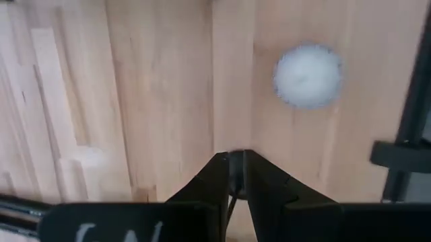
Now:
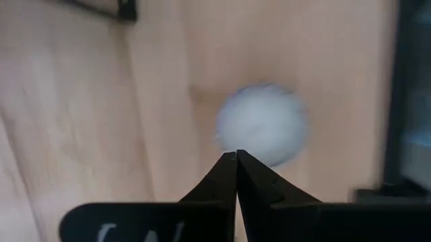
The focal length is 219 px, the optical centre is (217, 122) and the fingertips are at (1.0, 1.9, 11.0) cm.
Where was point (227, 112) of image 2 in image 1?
[283, 62]
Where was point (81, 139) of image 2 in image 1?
[167, 82]
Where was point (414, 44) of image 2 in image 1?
out of view
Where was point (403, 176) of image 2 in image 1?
[422, 137]
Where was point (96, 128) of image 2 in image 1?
[178, 74]
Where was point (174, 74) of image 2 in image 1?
[243, 32]
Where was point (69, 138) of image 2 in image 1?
[157, 81]
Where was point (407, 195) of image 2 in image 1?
[420, 148]
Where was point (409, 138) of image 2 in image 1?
out of view
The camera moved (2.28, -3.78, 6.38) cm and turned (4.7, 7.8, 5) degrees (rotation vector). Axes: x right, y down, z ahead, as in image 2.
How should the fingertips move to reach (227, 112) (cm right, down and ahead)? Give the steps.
Same point in image 1: (283, 62)
Lens distortion: small
With the camera's turn undone = (283, 62) rotated by (-4.7, -7.8, -5) degrees = (246, 78)
Parallax in y = 78 − 112 = -34 px
Pixels from centre = 78 − 122 = -44 px
Depth = (focal length × move down − pixels from centre × move ahead) / parallax = (219 × (-3.78) − (-44) × 6.38) / (-34) = (-827.82 − (-280.72)) / (-34) = -547.1 / (-34) = 16.1 cm
Right of the camera = (x − centre x) × depth / focal length = (227 − 217) × 16.1 / 219 = 0.7 cm
Down from the camera = (y − centre y) × depth / focal length = (112 − 122) × 16.1 / 219 = -0.7 cm
Offset = (right, down, depth) − fingertips = (0.7, -0.7, 16.1) − (1.0, 1.9, 11.0) = (-0.3, -2.6, 5.1) cm
If I closed now, would that point be between the fingertips? no
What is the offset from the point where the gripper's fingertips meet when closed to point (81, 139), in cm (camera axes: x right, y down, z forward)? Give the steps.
Same point in image 1: (167, 82)
Lens distortion: small
With the camera's turn undone = (167, 82) rotated by (-4.7, -7.8, -5) degrees = (133, 105)
Parallax in x = 133 − 81 = 52 px
Pixels from centre = 133 − 217 = -84 px
Depth = (focal length × move right − pixels from centre × move ahead) / parallax = (219 × 2.28 − (-84) × 6.38) / 52 = (499.32 − (-535.92)) / 52 = 1035.24 / 52 = 19.9 cm
Right of the camera = (x − centre x) × depth / focal length = (81 − 217) × 19.9 / 219 = -12.4 cm
Down from the camera = (y − centre y) × depth / focal length = (139 − 122) × 19.9 / 219 = 1.5 cm
Offset = (right, down, depth) − fingertips = (-12.4, 1.5, 19.9) − (1.0, 1.9, 11.0) = (-13.4, -0.4, 8.9) cm
If I closed now, would that point be between the fingertips? no
